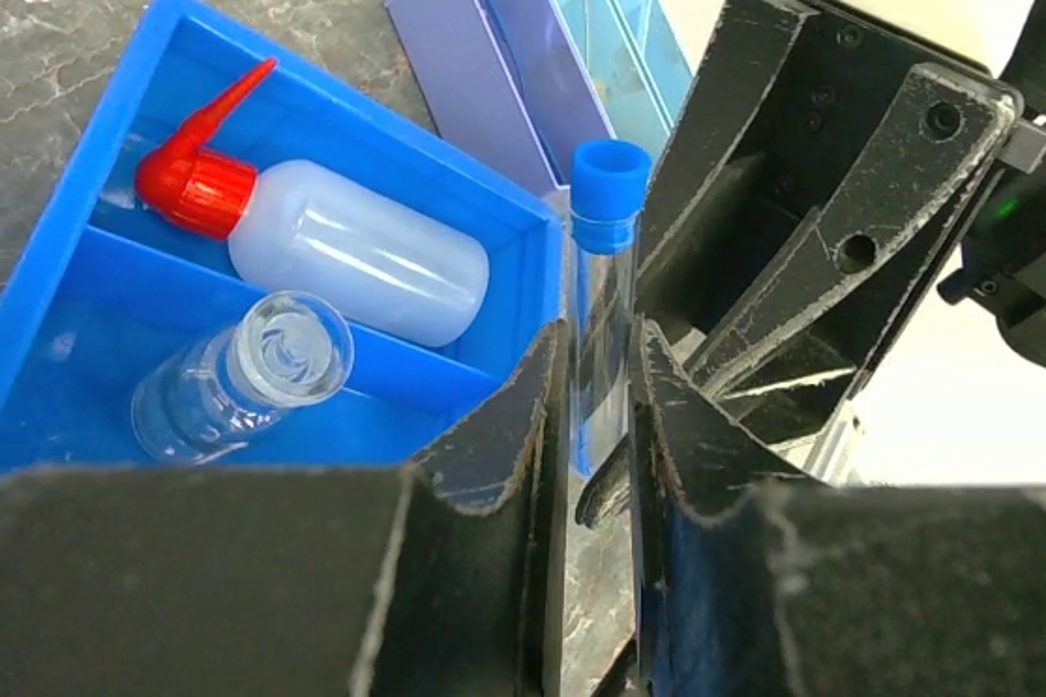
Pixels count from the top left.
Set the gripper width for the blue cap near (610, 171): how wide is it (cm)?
Probably around 1.2 centimetres.

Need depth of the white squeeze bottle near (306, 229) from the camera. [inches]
Roughly 11.8 inches from the viewpoint.

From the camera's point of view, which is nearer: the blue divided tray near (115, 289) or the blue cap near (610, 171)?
That's the blue cap.

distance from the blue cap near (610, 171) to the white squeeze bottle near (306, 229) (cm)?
Best guess: 22.0 centimetres.

